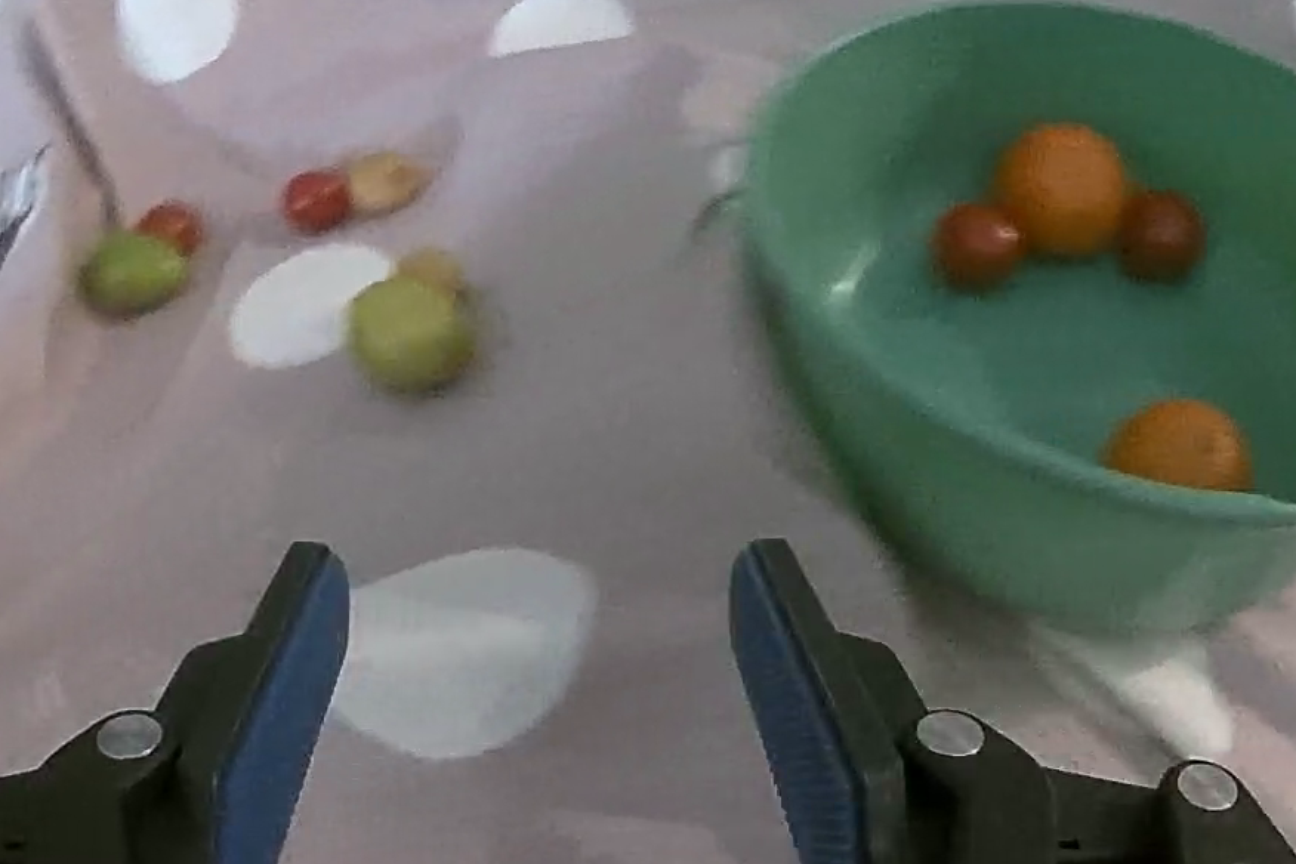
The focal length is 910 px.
Suppose the robot spins its wrist half a turn around the camera's viewing axis. Would the small red tomato seen at (974, 249) then appear left or right of the orange fruit seen at (1179, 443)?
right

A robot must accept the correct claim about distance to the camera. Which does it accept: the green fruit seen at (414, 335) is nearer or the orange fruit seen at (1179, 443) is nearer?
the orange fruit is nearer

Which side, left or right, should the arm veer to avoid clipping the green fruit seen at (414, 335)?
right

Sweeping your eyes right to left across the picture, which one do you see second, the green fruit seen at (414, 335) or the small red tomato seen at (974, 249)?
the green fruit

Treated as a south-up map, would the small red tomato seen at (974, 249) lie to the south of the orange fruit seen at (1179, 443)?
yes

